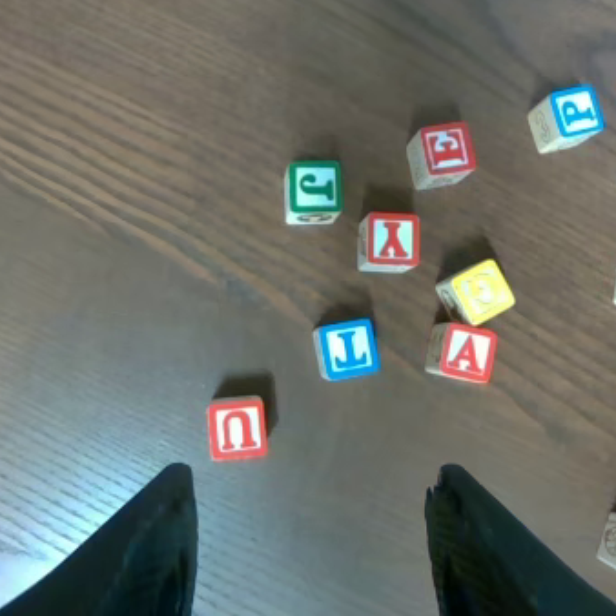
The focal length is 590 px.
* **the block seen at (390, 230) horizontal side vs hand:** Right.
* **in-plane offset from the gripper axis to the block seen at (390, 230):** Right 5 centimetres and down 5 centimetres.
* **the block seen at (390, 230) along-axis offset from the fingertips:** 25 centimetres.
